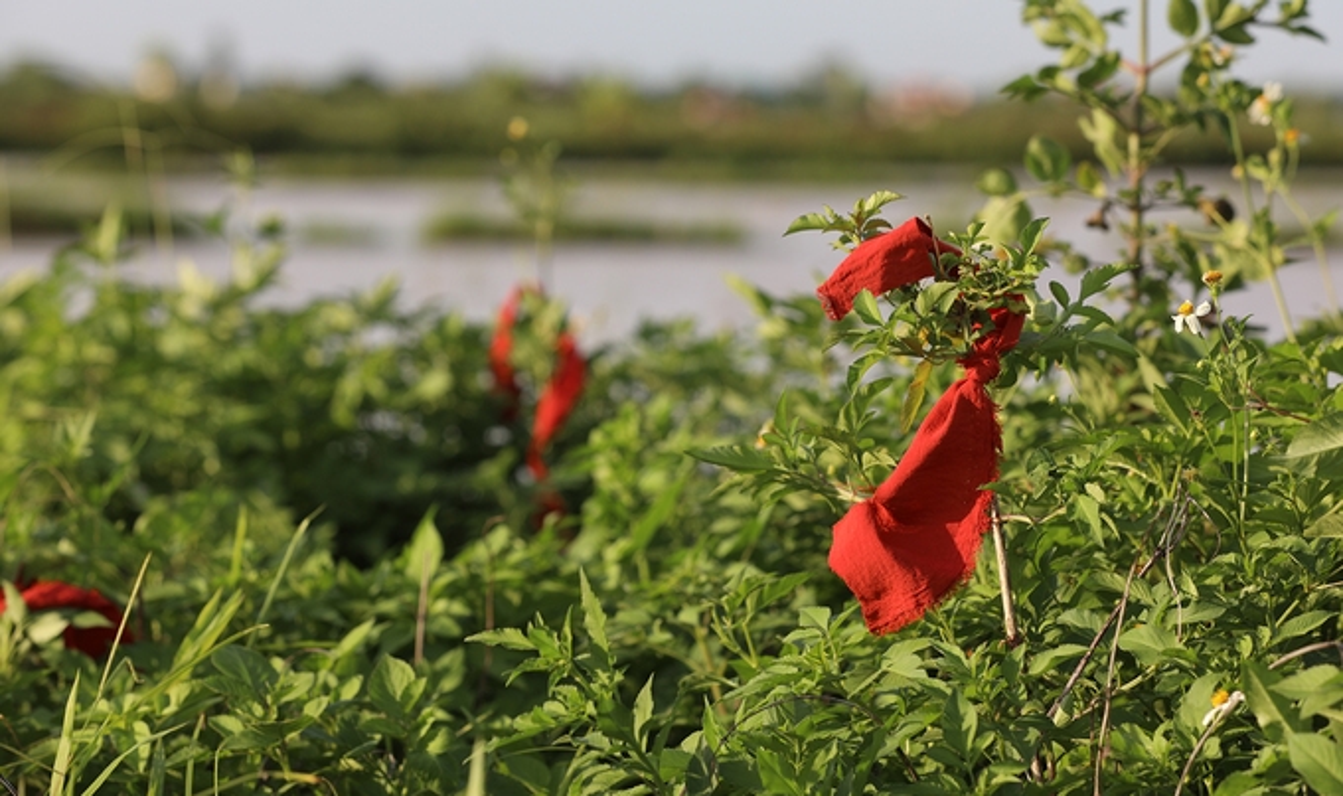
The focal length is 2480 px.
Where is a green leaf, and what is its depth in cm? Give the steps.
Location: (595, 619)
Edges: (581, 569), (607, 666)
Size in pixels = √((607 - 581)² + (666 - 569)²) = 100 px
True size ≈ 6.0 cm
Distance = focal length × true size / size in pixels = 2480 × 6.0 / 100 = 148.8 cm
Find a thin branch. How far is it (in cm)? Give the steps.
Location: (1004, 575)
Edges: (994, 496), (1012, 646)
Size in pixels = √((1012 - 994)² + (646 - 496)²) = 151 px
True size ≈ 8.8 cm
Distance = focal length × true size / size in pixels = 2480 × 8.8 / 151 = 144.5 cm
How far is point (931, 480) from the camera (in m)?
1.476
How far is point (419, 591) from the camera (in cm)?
184.6
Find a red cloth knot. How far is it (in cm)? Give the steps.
Location: (933, 469)
Edges: (917, 619), (925, 224)
Size in pixels = √((925 - 917)² + (619 - 224)²) = 395 px
True size ≈ 23.5 cm
Distance = focal length × true size / size in pixels = 2480 × 23.5 / 395 = 147.5 cm
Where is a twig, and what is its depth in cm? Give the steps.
Location: (1116, 613)
Edges: (1029, 775), (1187, 494)
Size in pixels = √((1187 - 1029)² + (775 - 494)²) = 322 px
True size ≈ 19.2 cm
Distance = focal length × true size / size in pixels = 2480 × 19.2 / 322 = 147.9 cm
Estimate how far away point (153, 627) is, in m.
1.899
